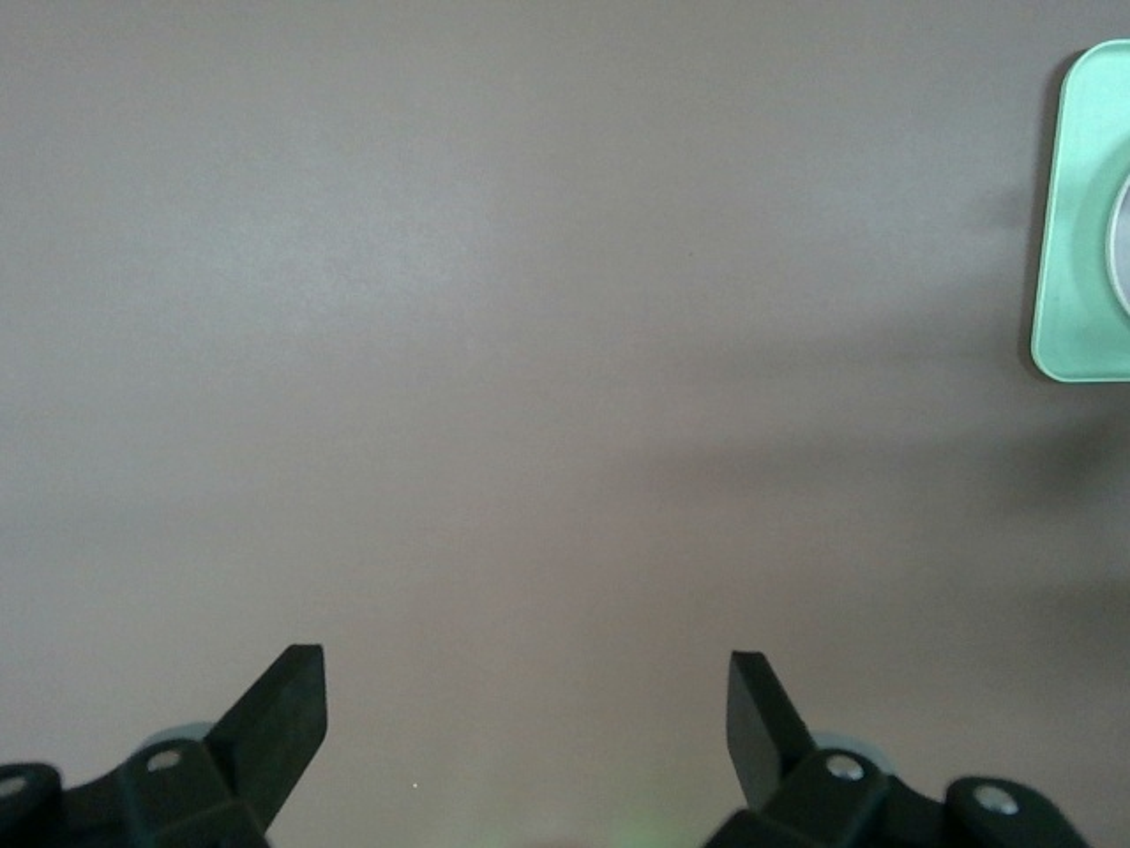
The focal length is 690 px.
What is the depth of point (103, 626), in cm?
62.9
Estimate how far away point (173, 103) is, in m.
0.546
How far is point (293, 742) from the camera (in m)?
0.135
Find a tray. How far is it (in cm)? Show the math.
Location: (1081, 232)
Edge pixels: (1079, 57), (1079, 382)
Span in the image = 382 - 57 = 325 px
Physical span ≈ 26.0 cm
Distance = focal length * physical span / span in the image = 690 * 26.0 / 325 = 55.2 cm
